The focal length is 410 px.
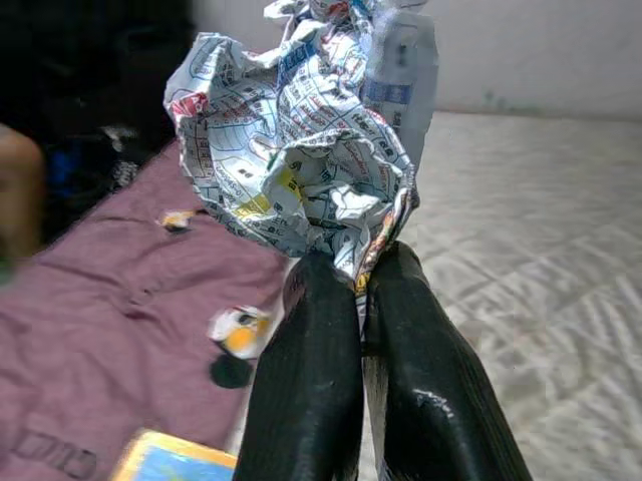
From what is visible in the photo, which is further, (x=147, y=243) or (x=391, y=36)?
(x=147, y=243)

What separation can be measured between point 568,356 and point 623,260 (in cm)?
26.3

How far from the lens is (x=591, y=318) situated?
0.570 meters

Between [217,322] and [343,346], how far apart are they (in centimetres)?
52.2

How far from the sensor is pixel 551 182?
0.890m

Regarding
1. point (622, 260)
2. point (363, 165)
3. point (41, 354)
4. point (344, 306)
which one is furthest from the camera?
point (622, 260)

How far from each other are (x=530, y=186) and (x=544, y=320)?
409 mm

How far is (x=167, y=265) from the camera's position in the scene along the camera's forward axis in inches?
25.62

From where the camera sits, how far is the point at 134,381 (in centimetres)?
47.5

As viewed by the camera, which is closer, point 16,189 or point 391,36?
point 391,36

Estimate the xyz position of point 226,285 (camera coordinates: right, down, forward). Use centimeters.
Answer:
(-13.9, 7.1, 60.9)

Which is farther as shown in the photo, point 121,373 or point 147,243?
point 147,243

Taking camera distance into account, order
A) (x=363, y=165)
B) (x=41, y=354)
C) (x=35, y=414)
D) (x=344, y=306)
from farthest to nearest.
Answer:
(x=41, y=354) > (x=35, y=414) > (x=363, y=165) > (x=344, y=306)

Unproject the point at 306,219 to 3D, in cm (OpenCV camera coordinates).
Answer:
(-0.3, -0.4, 9.5)

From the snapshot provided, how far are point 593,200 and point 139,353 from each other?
34.60 inches

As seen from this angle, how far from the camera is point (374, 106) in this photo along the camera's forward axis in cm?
10.0

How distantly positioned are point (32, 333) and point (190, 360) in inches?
8.86

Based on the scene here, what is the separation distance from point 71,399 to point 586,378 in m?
0.589

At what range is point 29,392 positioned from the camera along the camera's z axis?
1.470 ft

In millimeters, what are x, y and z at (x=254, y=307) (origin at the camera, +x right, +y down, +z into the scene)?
(-92, 98, 578)

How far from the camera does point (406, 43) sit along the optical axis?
98 mm

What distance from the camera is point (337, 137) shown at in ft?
0.299

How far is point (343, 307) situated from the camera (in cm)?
6.9
